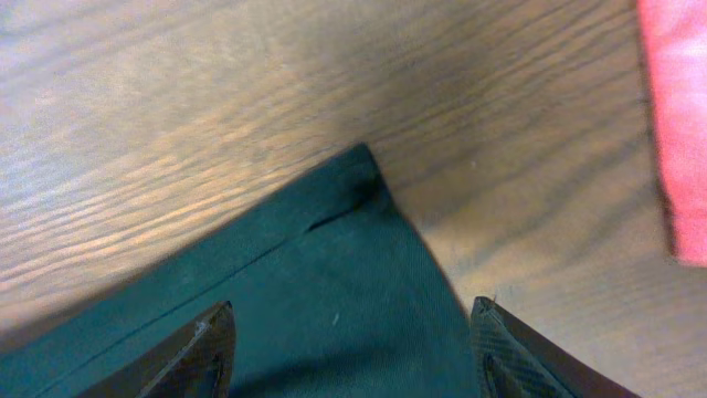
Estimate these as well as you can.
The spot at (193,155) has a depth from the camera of 7.7 inches.
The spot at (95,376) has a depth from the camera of 7.8 inches.
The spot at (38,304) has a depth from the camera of 8.3 inches.
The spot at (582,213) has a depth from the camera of 6.1 inches.
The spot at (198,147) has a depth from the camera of 7.7 inches.
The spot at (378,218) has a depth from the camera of 6.8 inches.
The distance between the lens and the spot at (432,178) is 6.7 inches.
